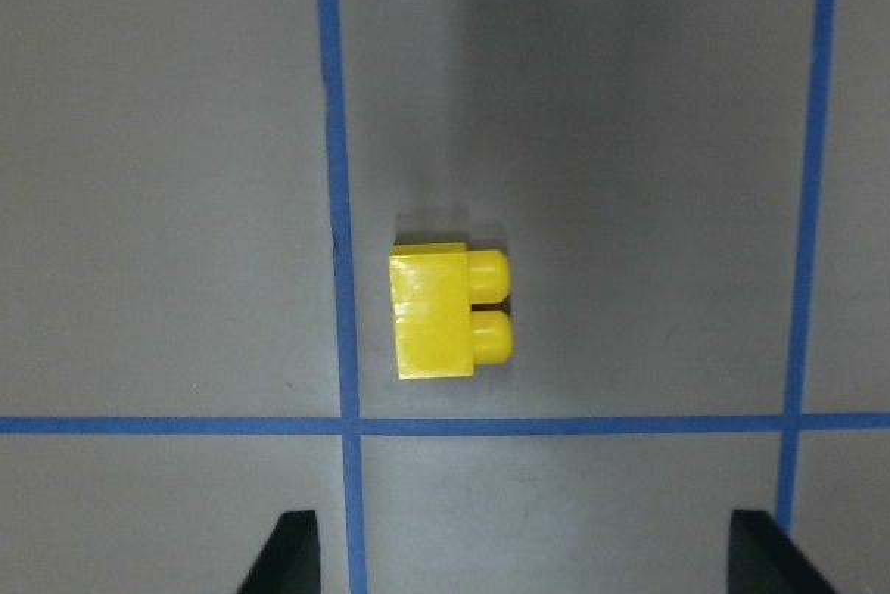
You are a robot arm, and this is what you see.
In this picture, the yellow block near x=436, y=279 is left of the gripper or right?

left

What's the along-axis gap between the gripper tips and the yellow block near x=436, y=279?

168 mm

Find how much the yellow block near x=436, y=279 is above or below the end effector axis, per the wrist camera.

up: 38 mm

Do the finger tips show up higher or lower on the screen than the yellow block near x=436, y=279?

lower

